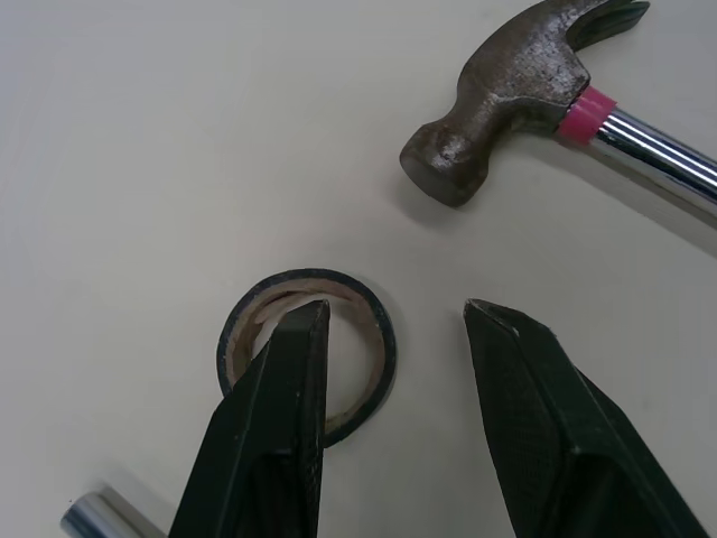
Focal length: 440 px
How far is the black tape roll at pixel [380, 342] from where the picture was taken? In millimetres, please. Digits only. 104
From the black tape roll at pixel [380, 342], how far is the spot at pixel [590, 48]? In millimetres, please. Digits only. 93
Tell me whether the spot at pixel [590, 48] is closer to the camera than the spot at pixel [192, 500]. No.
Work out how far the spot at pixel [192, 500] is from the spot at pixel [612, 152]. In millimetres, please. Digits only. 111
